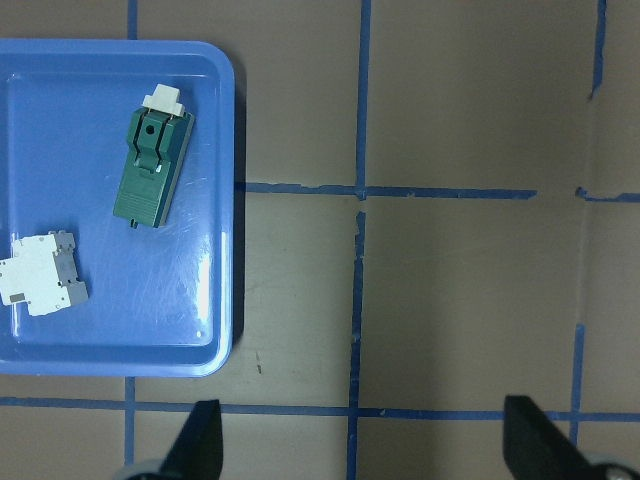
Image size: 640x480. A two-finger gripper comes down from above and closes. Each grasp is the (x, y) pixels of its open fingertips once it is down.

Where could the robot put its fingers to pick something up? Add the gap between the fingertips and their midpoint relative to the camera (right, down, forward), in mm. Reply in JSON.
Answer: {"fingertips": [[123, 150], [187, 169]], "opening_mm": 67, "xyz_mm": [-168, -82, 467]}

